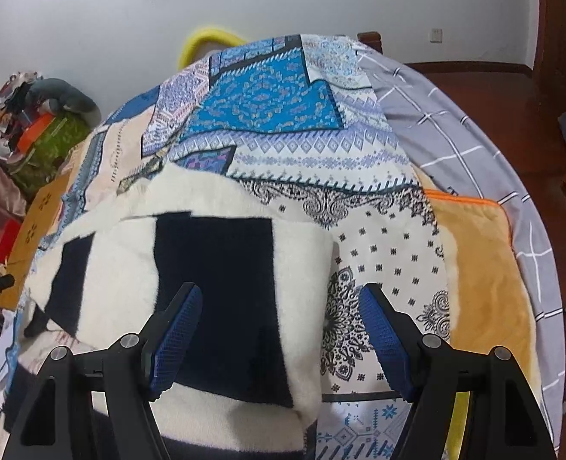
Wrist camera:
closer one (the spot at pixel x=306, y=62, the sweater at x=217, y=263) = The sweater at x=217, y=263
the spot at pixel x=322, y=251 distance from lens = 215 millimetres
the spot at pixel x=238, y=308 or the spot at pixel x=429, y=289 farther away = The spot at pixel x=429, y=289
